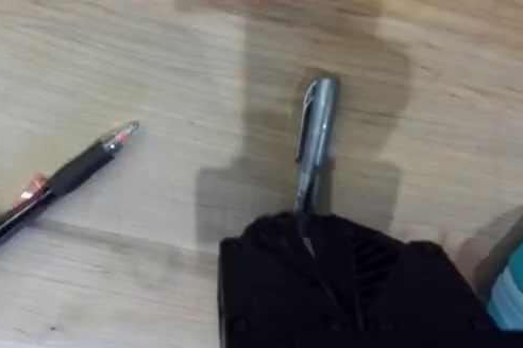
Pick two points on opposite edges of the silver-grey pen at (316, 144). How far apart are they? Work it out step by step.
True size ≈ 1.5 cm
Opposite edges: (298, 142), (329, 146)
Apparent size = √((329 − 298)² + (146 − 142)²) = 31 px
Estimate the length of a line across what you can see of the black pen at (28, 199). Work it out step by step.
True size ≈ 1.5 cm
Opposite edges: (22, 191), (40, 214)
Apparent size = √((40 − 22)² + (214 − 191)²) = 29 px
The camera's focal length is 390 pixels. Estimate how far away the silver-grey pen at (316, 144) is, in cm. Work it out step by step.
Distance = focal length × true size ÷ apparent size = 390 × 1.5 ÷ 31 = 18.9 cm
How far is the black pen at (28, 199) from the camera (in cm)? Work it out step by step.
Distance = focal length × true size ÷ apparent size = 390 × 1.5 ÷ 29 = 20.2 cm
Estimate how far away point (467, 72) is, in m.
0.179
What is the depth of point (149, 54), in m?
0.171
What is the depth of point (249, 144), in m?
0.190
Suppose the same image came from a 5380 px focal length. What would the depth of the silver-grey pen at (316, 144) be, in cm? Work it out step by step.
Distance = focal length × true size ÷ apparent size = 5380 × 1.5 ÷ 31 = 260.3 cm
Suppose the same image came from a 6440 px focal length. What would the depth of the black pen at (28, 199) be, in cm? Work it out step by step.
Distance = focal length × true size ÷ apparent size = 6440 × 1.5 ÷ 29 = 333.1 cm
